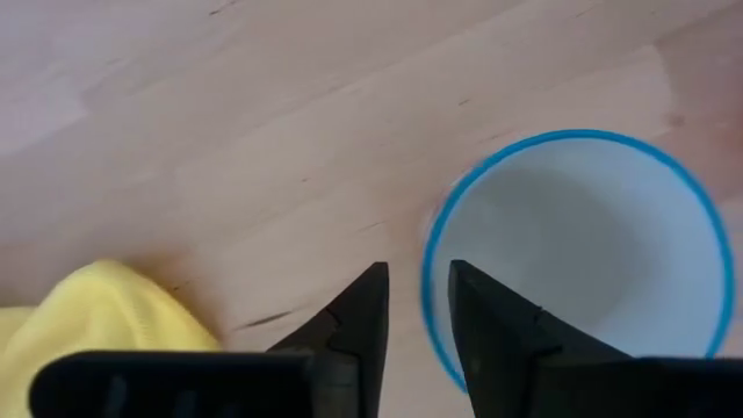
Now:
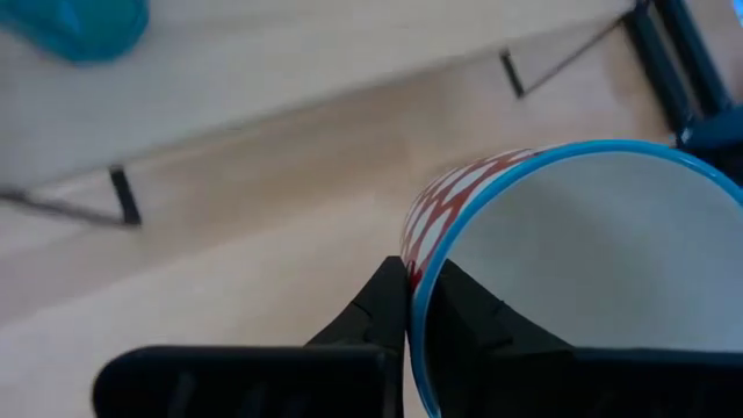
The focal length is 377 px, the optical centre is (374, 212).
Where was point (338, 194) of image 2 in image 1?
out of view
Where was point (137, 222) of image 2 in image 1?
out of view
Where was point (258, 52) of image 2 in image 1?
out of view
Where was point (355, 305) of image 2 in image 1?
on the gripper
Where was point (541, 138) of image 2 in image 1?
out of view
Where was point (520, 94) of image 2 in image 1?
out of view
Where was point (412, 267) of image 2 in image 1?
on the gripper
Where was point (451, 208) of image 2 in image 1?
moved
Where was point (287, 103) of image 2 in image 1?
out of view
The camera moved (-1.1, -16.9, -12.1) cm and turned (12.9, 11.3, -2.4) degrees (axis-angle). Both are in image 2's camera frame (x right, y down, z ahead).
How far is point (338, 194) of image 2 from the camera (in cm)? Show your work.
In image 1: out of view, so can't triangulate
Depth by eye ~ 35.3 cm
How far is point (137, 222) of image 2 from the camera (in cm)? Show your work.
In image 1: out of view, so can't triangulate
Depth by eye ~ 31.7 cm
